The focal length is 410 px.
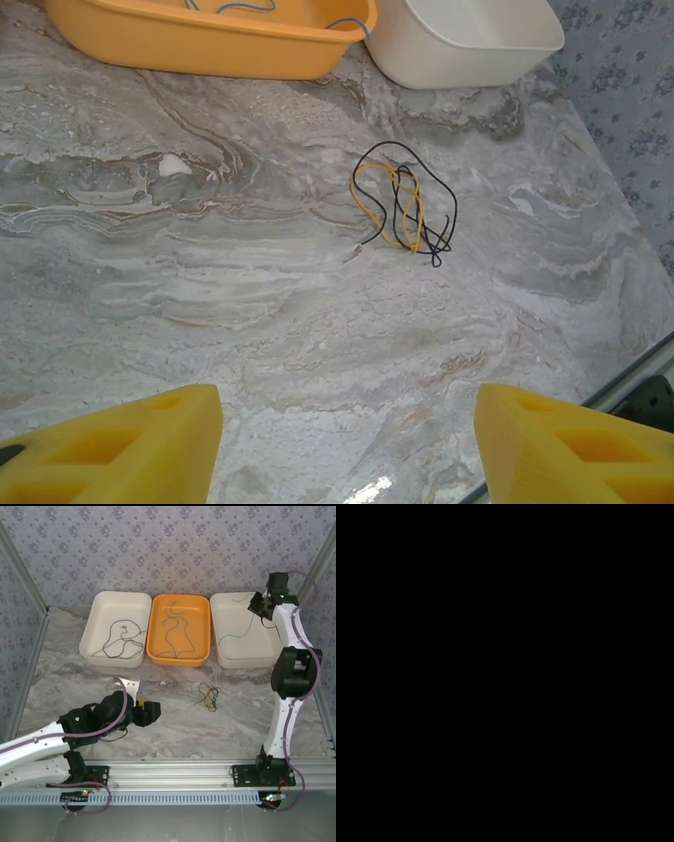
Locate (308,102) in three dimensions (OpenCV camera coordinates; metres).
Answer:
(-0.031, -0.134, 0.369)

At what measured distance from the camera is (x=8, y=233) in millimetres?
231

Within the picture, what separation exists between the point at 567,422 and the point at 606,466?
0.040 ft

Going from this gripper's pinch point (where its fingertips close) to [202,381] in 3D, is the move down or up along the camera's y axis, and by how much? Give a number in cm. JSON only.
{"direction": "down", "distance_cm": 4.2}

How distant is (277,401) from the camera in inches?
10.39

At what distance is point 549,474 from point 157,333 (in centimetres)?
23.4

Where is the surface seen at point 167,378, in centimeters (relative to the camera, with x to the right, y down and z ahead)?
(-10.2, 7.4, 24.1)

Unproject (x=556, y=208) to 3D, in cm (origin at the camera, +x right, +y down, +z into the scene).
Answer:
(25.4, -5.3, 48.6)

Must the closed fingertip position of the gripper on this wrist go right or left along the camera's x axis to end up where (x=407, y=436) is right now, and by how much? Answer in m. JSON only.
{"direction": "right", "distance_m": 0.045}

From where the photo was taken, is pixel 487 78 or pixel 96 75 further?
pixel 487 78

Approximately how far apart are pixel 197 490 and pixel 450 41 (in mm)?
392

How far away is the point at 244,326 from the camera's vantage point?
0.894 ft

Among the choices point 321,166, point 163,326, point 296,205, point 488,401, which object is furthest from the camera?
point 321,166

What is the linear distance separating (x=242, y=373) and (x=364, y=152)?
0.728 ft

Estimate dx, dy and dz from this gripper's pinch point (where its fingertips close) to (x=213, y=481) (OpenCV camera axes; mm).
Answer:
(-74, 95, 139)

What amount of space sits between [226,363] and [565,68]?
702 mm

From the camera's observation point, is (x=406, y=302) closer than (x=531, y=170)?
Yes

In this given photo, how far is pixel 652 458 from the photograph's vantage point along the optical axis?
2.40 inches

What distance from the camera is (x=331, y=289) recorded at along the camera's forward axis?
31.2cm

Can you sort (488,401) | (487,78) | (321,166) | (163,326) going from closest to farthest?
(488,401) → (163,326) → (321,166) → (487,78)

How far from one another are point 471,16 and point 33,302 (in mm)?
595

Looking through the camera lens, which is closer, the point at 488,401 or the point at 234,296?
the point at 488,401

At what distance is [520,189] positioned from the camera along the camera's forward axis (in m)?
0.47

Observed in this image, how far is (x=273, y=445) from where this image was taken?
253 mm

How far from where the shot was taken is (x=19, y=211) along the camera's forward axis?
0.24m

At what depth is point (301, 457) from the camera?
258 mm

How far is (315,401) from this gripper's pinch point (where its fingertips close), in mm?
194
